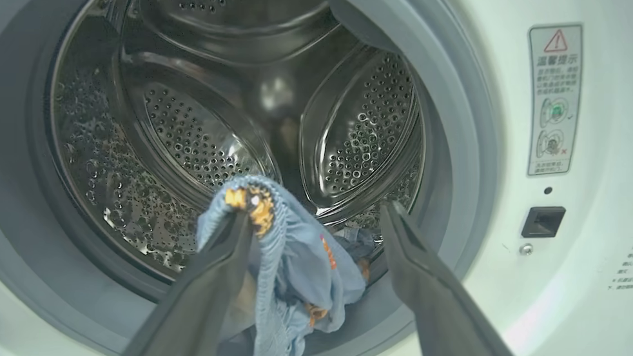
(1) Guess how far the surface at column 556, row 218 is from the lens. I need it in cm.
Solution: ~18.2 cm
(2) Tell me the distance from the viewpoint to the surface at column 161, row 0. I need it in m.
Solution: ~0.409 m
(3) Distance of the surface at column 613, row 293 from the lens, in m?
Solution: ~0.190 m
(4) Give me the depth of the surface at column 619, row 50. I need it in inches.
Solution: ~5.1 in
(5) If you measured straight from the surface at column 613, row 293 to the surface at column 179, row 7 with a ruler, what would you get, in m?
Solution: ~0.535 m
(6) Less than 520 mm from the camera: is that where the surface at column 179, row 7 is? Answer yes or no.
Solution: yes
